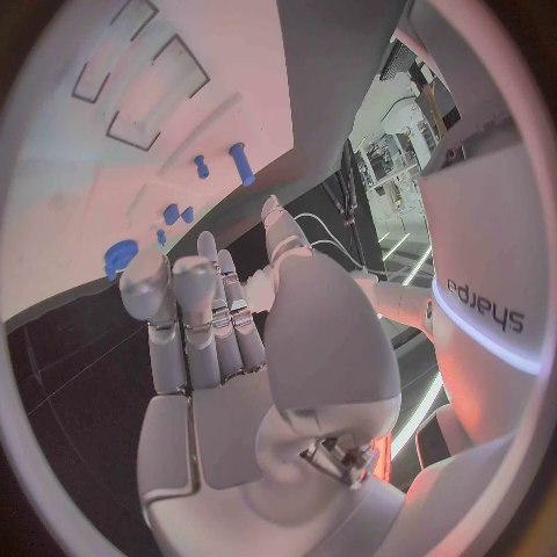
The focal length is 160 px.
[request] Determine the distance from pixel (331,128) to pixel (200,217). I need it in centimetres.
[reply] That's roughly 30.7 cm.
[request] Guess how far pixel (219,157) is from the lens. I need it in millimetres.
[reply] The camera is 171 mm from pixel (219,157).
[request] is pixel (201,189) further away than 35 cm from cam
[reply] No
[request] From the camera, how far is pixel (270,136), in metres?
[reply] It's roughly 0.192 m from the lens.
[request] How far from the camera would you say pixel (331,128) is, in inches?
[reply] Around 9.7 in.
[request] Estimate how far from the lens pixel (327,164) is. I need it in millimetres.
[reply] Its depth is about 445 mm.
